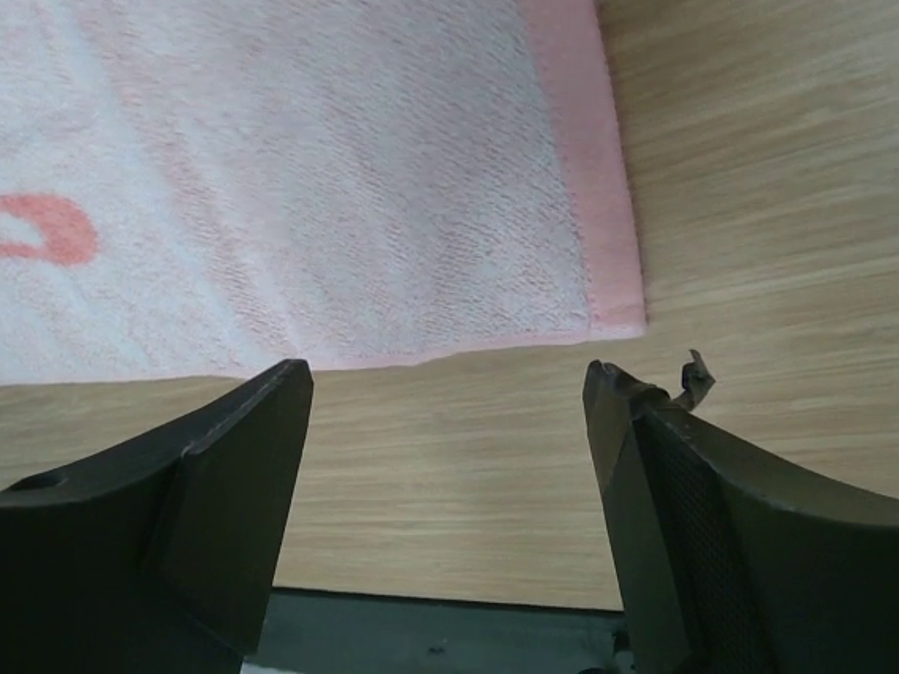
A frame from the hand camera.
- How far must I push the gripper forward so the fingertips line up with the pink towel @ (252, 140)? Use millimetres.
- 80 millimeters
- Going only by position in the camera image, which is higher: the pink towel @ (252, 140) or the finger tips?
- the pink towel @ (252, 140)
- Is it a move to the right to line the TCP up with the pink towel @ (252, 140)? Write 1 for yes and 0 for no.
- 0
